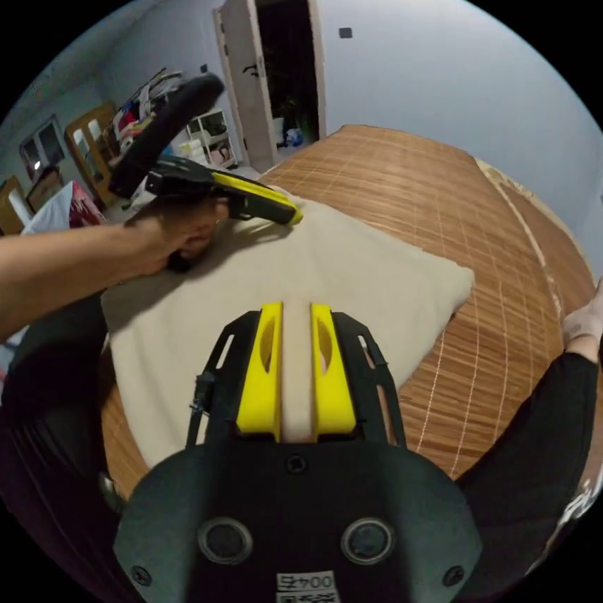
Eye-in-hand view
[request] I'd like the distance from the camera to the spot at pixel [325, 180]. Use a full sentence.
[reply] From the viewpoint of this photo, the spot at pixel [325, 180] is 40.5 cm away.
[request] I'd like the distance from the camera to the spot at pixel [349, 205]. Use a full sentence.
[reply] From the viewpoint of this photo, the spot at pixel [349, 205] is 34.1 cm away.
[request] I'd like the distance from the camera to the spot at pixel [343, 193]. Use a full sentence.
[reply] From the viewpoint of this photo, the spot at pixel [343, 193] is 36.8 cm away.
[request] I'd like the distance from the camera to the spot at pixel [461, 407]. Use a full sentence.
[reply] From the viewpoint of this photo, the spot at pixel [461, 407] is 15.0 cm away.
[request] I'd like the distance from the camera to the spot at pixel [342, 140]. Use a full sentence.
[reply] From the viewpoint of this photo, the spot at pixel [342, 140] is 63.7 cm away.
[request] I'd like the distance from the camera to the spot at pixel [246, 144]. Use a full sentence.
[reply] From the viewpoint of this photo, the spot at pixel [246, 144] is 181.3 cm away.
